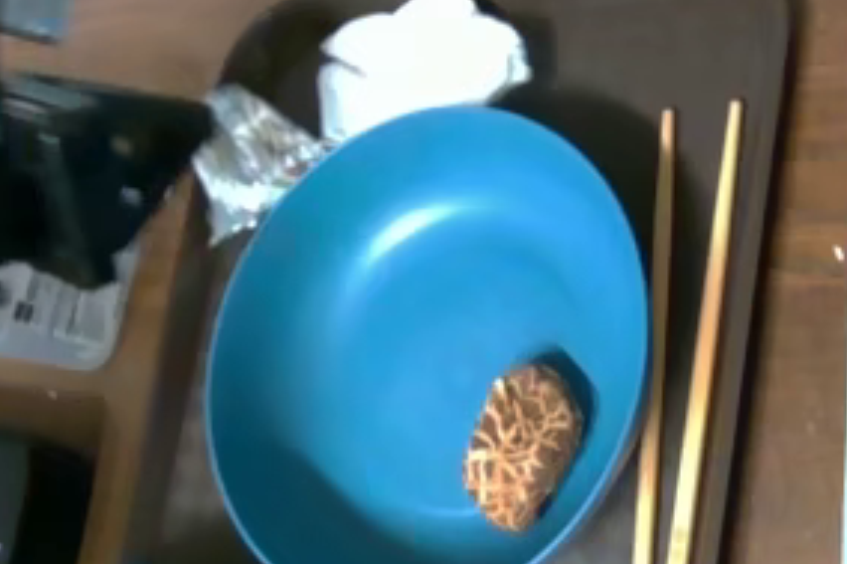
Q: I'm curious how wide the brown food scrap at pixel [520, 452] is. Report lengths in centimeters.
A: 4.0cm
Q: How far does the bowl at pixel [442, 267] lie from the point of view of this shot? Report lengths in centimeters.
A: 43.0cm
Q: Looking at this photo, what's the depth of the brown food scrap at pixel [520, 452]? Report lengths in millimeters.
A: 369mm
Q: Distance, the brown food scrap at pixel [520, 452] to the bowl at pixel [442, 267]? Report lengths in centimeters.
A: 10.6cm
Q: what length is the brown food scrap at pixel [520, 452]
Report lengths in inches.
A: 2.5in
